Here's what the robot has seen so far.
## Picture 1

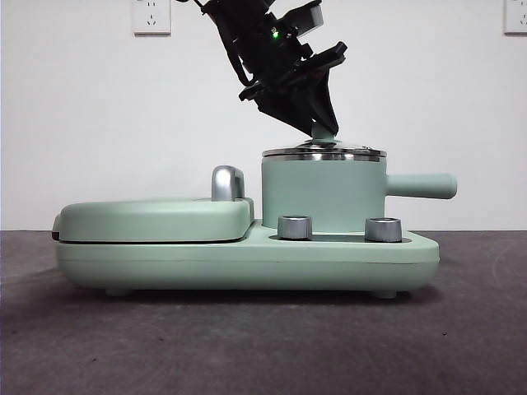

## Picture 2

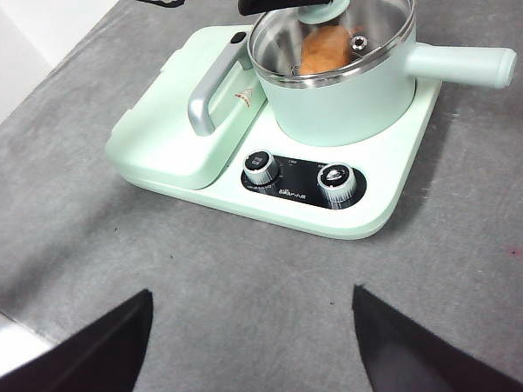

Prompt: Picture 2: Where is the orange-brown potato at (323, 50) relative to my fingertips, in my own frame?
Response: Move the gripper 65mm to the right, 76mm up and 284mm forward.

